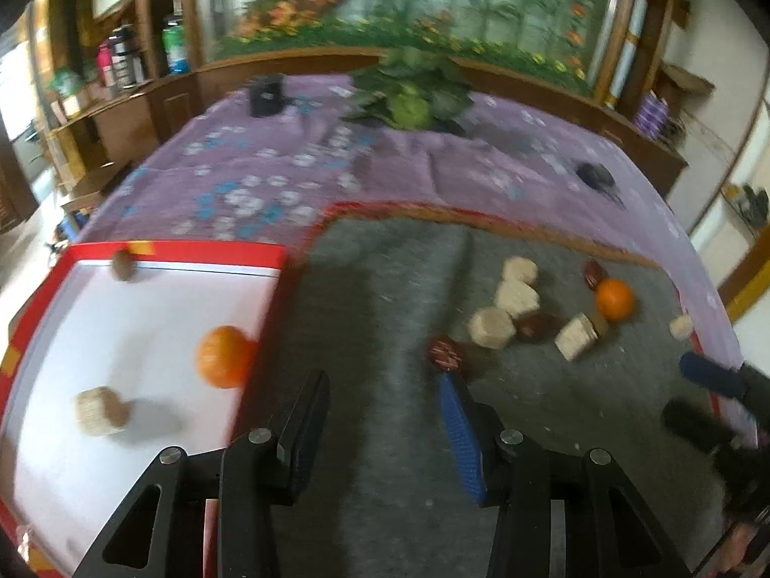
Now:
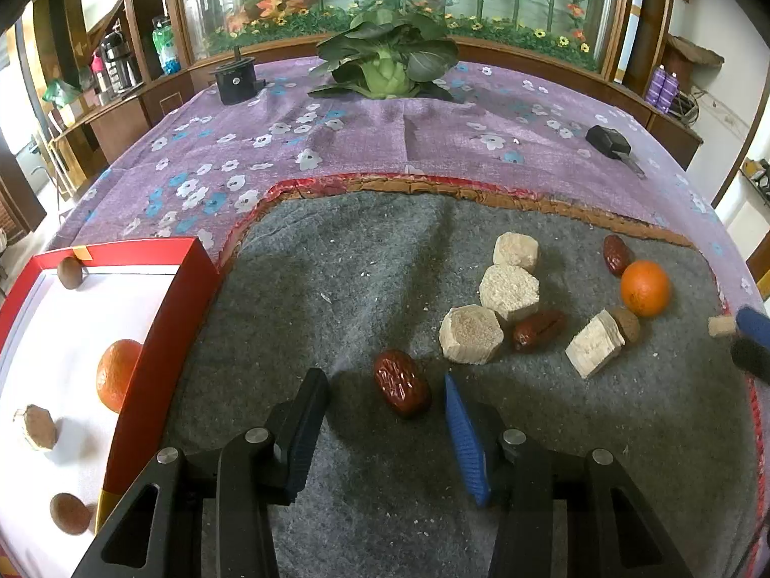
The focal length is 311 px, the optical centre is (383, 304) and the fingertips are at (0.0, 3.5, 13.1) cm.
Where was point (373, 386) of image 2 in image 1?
[429, 362]
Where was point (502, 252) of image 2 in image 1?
[510, 271]
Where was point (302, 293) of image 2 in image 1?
[367, 295]
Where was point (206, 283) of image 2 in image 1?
[289, 284]
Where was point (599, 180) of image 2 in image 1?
[584, 213]
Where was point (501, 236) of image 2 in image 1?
[509, 259]
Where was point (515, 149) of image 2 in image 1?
[518, 186]
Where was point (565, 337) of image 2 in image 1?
[554, 332]
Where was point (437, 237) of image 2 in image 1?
[464, 258]
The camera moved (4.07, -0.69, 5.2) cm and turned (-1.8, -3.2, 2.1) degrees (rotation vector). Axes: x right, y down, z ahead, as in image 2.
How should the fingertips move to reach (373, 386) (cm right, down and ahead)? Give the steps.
Match in image 1: (429, 362)
Lens distortion: small
Corrected for the turn = (429, 362) rotated by (1.8, 3.2, -2.1) degrees = (449, 350)
Parallax in x = 449 - 373 = 76 px
Pixels from centre = 449 - 383 = 66 px
Depth = (focal length * move right - pixels from centre * move ahead) / parallax = (311 * 4.07 - 66 * 5.2) / 76 = (1265.77 - 343.2) / 76 = 922.57 / 76 = 12.1 cm
Right of the camera = (x - centre x) * depth / focal length = (373 - 383) * 12.1 / 311 = -0.4 cm
Down from the camera = (y - centre y) * depth / focal length = (386 - 304) * 12.1 / 311 = 3.2 cm
From the fingertips = (right, down, depth) - fingertips = (-0.4, 3.2, 12.1) - (0.0, 3.5, 13.1) = (-0.4, -0.3, -1.0) cm
Is that point where the fingertips would close? yes
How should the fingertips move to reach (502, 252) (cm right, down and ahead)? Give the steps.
Match in image 1: (510, 271)
Lens distortion: too large to triangulate
Depth by eye ≈ 14.9 cm
Right of the camera ≈ 6.1 cm
Down from the camera ≈ -2.7 cm
From the fingertips = (right, down, depth) - fingertips = (6.1, -2.7, 14.9) - (0.0, 3.5, 13.1) = (6.1, -6.2, 1.8) cm
Is that point where the fingertips would close? no
